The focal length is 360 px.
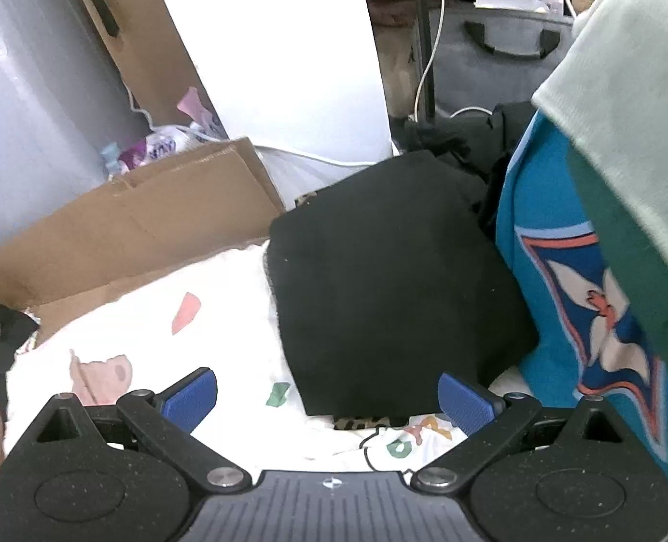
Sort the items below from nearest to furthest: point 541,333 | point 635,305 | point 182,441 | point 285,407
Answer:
point 182,441 < point 635,305 < point 541,333 < point 285,407

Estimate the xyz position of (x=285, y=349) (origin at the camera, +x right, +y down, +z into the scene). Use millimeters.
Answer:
(-54, 85, 382)

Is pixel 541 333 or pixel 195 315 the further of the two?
pixel 195 315

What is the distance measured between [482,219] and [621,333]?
0.26 meters

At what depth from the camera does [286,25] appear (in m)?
0.36

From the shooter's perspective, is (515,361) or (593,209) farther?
(515,361)

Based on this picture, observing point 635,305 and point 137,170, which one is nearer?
point 635,305

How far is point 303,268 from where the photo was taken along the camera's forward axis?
1.352ft

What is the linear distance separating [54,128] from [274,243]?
0.46 metres

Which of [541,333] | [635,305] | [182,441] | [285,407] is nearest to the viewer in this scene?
[182,441]

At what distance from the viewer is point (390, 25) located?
0.66 metres

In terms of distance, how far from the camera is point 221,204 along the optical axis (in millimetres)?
534

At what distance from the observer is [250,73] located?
40.1 centimetres

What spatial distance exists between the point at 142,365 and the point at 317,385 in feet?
1.15

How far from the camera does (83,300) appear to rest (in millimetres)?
674

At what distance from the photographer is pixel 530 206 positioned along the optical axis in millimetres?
267

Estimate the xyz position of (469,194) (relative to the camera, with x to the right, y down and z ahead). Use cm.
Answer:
(18.7, -10.8, 46.5)

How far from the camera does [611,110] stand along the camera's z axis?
14.0 centimetres

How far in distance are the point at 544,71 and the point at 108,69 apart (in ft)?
2.99

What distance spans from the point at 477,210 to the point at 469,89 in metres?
0.34

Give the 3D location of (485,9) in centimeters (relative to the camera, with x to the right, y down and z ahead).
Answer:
(28.1, -49.8, 49.5)

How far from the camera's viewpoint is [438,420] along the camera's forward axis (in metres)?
0.38

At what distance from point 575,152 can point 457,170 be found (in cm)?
32.0
